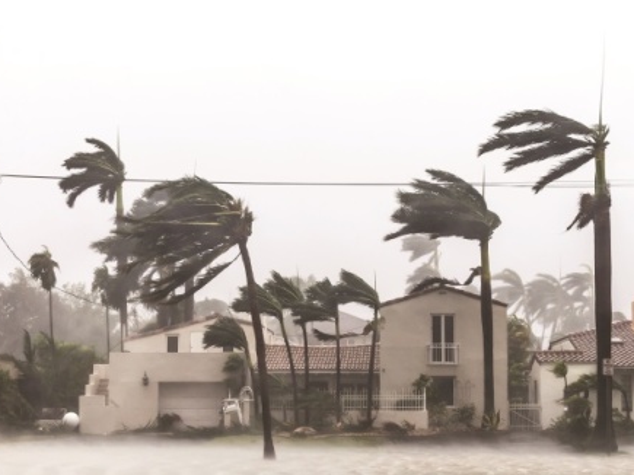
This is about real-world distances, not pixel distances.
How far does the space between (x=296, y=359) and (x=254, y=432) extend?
6.36 m

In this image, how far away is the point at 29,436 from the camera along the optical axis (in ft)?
140

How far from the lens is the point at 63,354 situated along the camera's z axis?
53.1 metres

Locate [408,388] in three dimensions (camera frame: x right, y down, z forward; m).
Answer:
(3.77, 6.19, 45.69)

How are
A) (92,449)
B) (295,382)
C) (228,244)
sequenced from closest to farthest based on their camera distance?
(228,244) < (92,449) < (295,382)

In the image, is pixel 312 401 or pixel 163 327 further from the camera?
pixel 163 327

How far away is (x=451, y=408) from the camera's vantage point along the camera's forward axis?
44659 millimetres

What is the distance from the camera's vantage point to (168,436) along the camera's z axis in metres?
43.0

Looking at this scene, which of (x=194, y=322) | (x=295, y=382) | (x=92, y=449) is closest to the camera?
(x=92, y=449)

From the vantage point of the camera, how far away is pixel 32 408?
46521 mm

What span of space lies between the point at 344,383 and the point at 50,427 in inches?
489

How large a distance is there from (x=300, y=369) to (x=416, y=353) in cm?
542

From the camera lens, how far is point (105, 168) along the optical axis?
5566cm

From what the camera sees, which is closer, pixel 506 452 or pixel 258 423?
pixel 506 452

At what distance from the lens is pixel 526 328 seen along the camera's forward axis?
6180 centimetres

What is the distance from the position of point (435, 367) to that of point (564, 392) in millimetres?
6579

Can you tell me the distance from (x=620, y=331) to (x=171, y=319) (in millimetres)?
25639

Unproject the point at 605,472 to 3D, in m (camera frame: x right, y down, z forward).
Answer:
(7.47, 6.09, 28.63)

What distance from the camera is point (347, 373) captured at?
157 ft

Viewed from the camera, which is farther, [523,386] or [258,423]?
[523,386]

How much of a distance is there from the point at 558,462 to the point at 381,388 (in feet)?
47.1

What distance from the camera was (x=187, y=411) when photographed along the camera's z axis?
46098mm

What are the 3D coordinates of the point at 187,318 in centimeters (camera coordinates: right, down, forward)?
(-700, 437, 6048)
